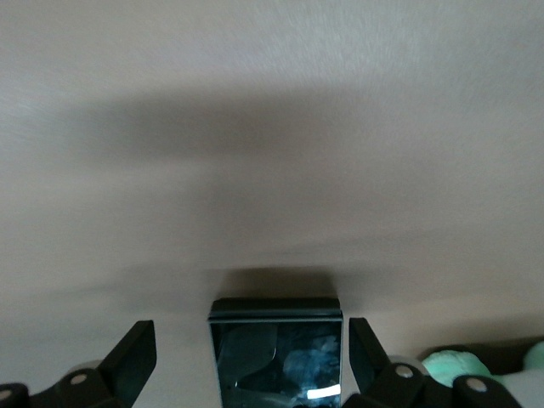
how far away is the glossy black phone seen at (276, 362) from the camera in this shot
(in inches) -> Around 7.1 inches.
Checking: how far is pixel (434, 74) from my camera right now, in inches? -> It's roughly 5.6 inches from the lens.
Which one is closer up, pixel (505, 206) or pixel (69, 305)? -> I'd say pixel (505, 206).
